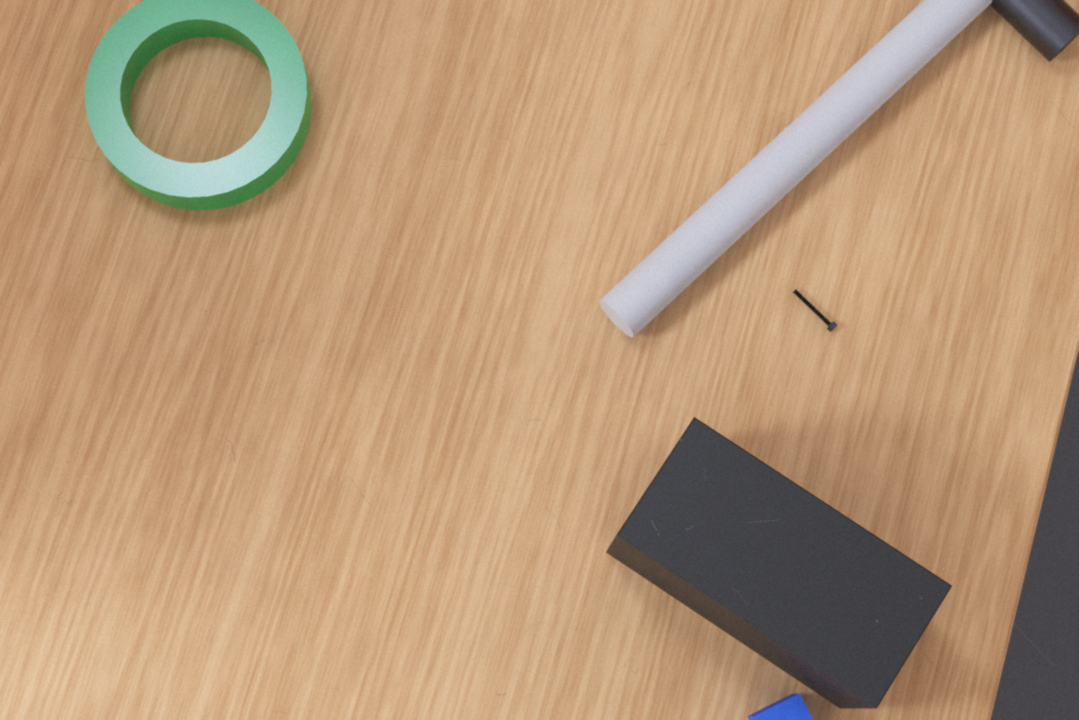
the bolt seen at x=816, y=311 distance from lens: 89.6 centimetres
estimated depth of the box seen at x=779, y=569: 78.5 centimetres
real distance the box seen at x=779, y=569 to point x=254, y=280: 30.5 centimetres
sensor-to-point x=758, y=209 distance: 88.8 centimetres
